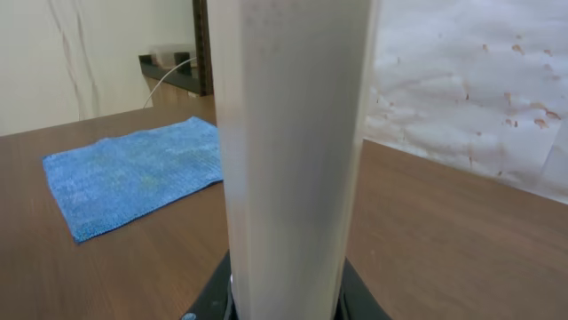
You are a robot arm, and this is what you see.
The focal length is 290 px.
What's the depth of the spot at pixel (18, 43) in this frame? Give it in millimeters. about 1162 millimeters
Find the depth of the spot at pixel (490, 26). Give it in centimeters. about 38.7 centimeters
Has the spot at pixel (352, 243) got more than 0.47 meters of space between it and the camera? no
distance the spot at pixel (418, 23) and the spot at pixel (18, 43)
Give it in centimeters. about 148.0 centimeters
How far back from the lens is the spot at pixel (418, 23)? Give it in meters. about 0.453 meters
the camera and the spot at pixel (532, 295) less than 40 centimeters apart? yes
